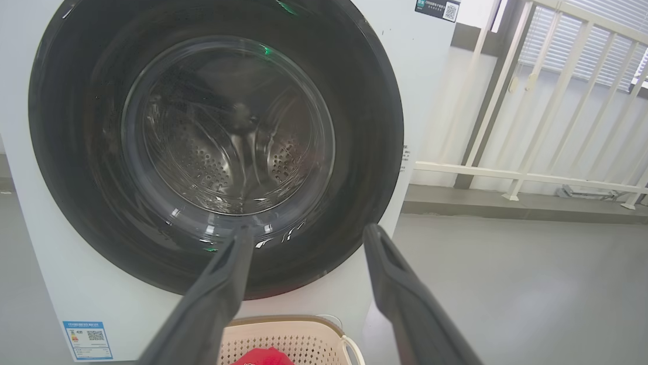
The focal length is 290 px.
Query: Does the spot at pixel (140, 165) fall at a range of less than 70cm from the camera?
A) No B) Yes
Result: B
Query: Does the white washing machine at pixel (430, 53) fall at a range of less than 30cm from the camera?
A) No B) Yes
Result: A
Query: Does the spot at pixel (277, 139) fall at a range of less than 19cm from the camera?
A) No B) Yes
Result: A
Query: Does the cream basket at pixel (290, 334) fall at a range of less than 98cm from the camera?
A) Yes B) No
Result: A
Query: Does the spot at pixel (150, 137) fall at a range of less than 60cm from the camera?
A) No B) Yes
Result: B
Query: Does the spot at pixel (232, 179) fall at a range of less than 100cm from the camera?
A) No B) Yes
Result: B
